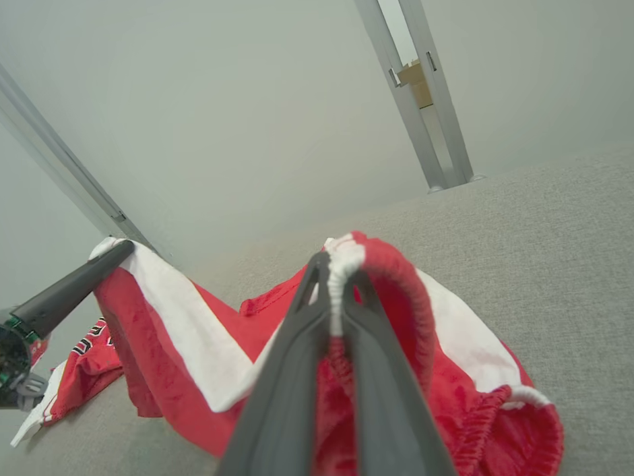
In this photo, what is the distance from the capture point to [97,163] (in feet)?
3.339

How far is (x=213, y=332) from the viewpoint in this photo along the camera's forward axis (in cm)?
20.8

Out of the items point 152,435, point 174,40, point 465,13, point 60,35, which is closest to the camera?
point 152,435

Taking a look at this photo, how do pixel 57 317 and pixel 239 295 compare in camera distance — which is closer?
pixel 57 317

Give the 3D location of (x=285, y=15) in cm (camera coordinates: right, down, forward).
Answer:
(-6.1, -43.4, 63.6)

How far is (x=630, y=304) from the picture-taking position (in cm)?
18.9

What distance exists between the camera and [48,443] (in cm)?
41.0

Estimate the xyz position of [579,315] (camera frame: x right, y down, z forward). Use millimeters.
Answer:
(163, 48, 199)

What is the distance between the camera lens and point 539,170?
0.364 metres

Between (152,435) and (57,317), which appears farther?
(152,435)

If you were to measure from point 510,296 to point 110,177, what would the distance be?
114.0 centimetres

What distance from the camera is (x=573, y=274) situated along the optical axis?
8.83 inches

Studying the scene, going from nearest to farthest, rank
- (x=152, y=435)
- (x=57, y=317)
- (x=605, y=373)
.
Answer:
(x=605, y=373) → (x=57, y=317) → (x=152, y=435)

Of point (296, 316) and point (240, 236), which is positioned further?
point (240, 236)

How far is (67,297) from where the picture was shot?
222 mm

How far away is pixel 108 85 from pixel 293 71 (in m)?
0.521

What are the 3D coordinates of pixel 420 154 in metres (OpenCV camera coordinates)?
(0.222, -0.179, 0.702)

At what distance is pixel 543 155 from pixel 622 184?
0.402 metres

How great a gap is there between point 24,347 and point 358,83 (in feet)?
2.140

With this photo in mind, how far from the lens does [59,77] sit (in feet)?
2.897

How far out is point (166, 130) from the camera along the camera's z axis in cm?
87.2

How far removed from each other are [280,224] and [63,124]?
715 millimetres

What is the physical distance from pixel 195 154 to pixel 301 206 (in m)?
0.315
